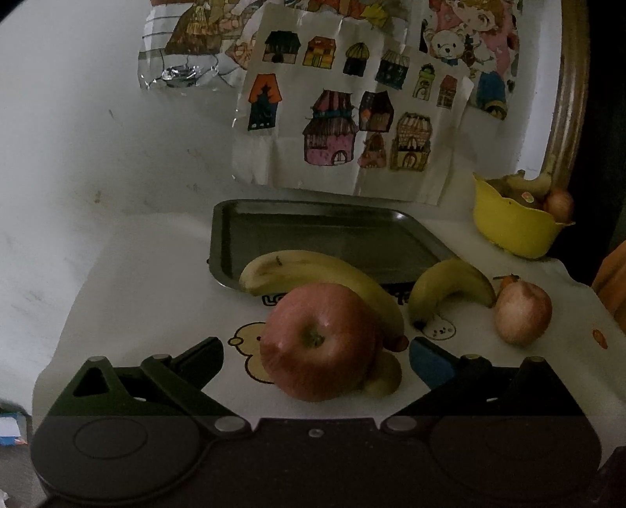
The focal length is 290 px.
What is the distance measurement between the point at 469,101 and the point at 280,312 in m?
0.516

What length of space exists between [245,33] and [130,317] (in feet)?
1.168

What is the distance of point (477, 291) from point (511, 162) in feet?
1.456

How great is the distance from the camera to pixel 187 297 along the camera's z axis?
0.240m

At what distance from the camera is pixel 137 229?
12.70 inches

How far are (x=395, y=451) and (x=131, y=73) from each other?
0.437m

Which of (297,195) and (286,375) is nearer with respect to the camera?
(286,375)

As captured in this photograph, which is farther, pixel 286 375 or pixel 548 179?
pixel 548 179

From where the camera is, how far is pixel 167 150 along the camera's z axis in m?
0.335

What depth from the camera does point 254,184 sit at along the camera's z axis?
0.399 meters

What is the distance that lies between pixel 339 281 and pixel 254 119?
0.260 meters

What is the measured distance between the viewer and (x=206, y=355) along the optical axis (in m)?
0.118

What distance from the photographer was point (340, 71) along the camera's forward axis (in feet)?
1.116

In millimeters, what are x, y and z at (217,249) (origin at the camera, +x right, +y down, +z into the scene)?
(-100, -20, 284)

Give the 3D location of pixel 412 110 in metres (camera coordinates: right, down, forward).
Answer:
(0.153, -0.253, 0.403)

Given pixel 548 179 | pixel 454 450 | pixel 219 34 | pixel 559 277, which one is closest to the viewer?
pixel 454 450

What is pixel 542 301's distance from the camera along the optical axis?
0.716 ft

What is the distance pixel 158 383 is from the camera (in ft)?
0.244

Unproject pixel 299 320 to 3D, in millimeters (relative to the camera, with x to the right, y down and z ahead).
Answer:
(-8, 26, 148)

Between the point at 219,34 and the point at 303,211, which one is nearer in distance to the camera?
the point at 219,34

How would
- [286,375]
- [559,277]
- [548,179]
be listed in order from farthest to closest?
1. [559,277]
2. [548,179]
3. [286,375]

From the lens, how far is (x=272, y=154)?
376mm

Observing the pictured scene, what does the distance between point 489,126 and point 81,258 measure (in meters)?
0.772
